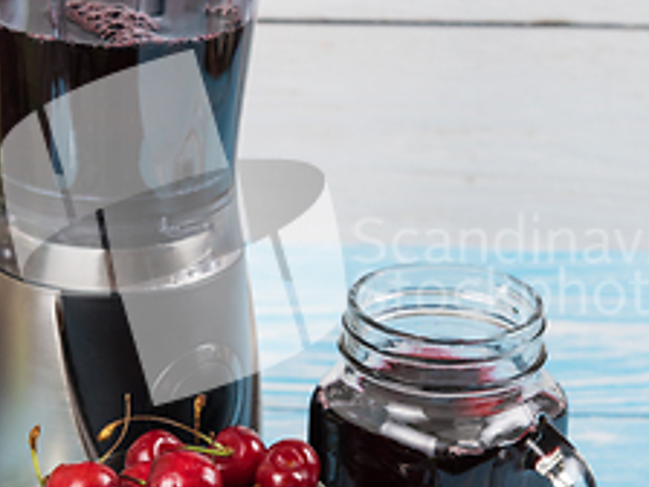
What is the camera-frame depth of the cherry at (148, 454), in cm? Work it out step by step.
Opposite edges: (124, 476), (170, 432)
Actual span across the line of sight: about 2.2 cm
Apparent span = sqrt((170 - 124)^2 + (476 - 432)^2) = 64 px
Focal length: about 2890 px
Distance from the camera = focal length * actual span / apparent span = 2890 * 2.2 / 64 = 99.3 cm
